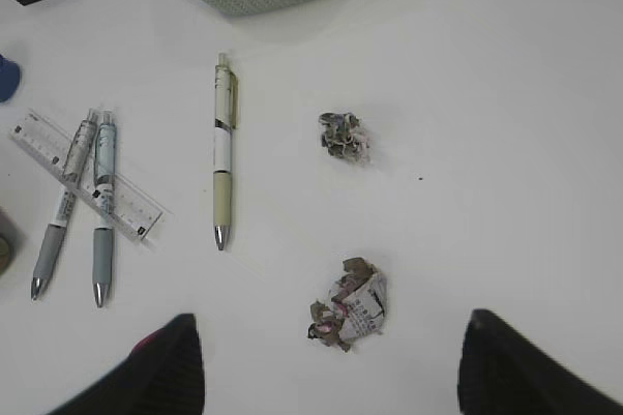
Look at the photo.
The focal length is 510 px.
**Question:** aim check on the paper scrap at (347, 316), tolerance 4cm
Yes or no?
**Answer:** No

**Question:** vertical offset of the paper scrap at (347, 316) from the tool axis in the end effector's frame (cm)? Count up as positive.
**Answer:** -10.0

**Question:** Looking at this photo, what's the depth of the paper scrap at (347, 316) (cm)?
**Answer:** 29.6

